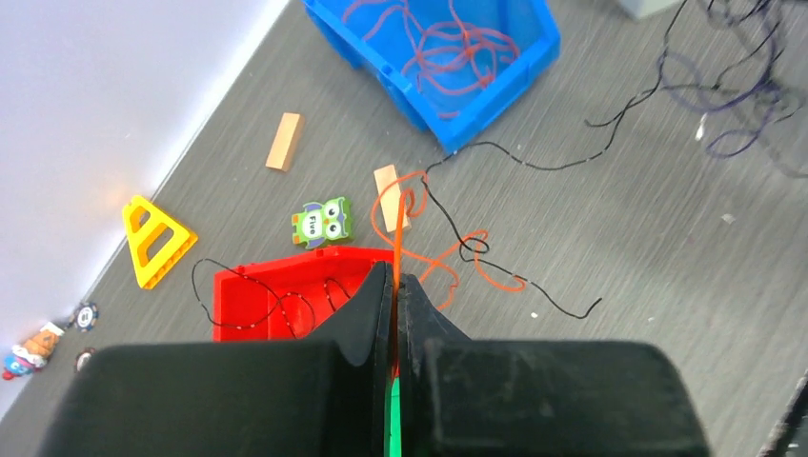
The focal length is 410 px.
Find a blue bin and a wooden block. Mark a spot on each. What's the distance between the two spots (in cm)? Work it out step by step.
Blue bin: at (473, 105), depth ≈ 40.1 cm
Wooden block: at (292, 121), depth ≈ 52.2 cm
Difference across the image ≈ 20.9 cm
Depth difference = 52.2 - 40.1 = 12.1 cm
Distance = √(difference across the image² + depth difference²) = √(20.9² + 12.1²) = 24.1 cm
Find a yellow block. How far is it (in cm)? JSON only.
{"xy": [152, 267], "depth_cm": 53.0}
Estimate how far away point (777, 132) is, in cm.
36.2
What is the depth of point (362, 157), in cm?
49.1
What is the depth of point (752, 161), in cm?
36.2
